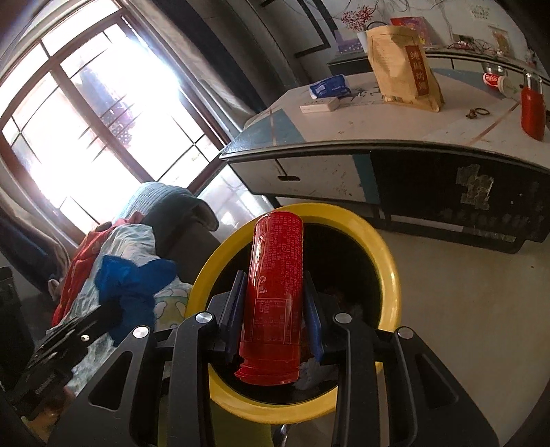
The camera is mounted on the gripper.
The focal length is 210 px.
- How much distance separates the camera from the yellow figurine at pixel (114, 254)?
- yellow figurine not found
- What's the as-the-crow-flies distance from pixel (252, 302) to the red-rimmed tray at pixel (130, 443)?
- not in this picture
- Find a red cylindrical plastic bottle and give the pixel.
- (275, 275)
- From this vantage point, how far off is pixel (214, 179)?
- 198.4 cm
